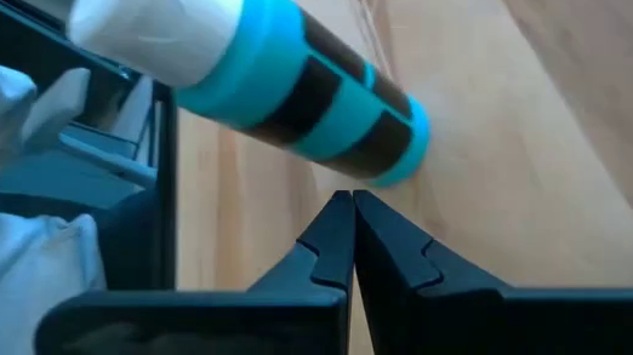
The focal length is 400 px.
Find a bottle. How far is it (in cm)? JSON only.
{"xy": [200, 27], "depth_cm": 7.2}
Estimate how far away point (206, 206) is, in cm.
19.8
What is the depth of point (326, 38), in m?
0.093
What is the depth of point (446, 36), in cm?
13.8
